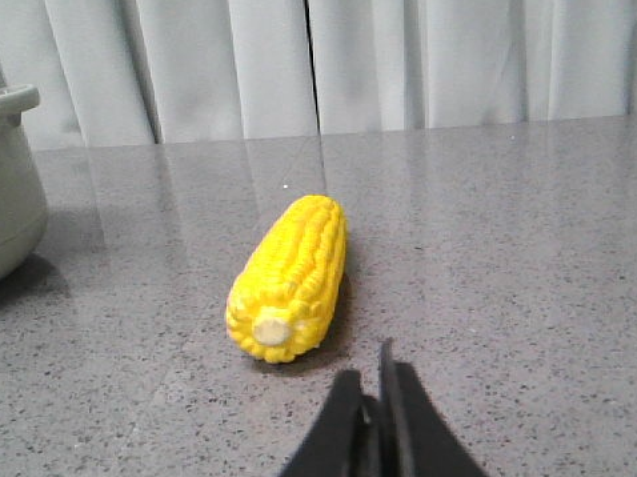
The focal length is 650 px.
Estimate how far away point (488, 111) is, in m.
0.760
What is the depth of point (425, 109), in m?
0.772
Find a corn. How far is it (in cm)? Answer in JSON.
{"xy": [280, 305], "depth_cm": 29.7}
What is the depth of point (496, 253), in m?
0.420
